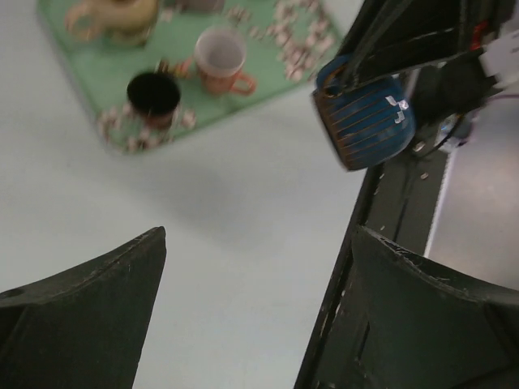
- jaw tip to the tan mug at <128, 20> distance: 423 mm
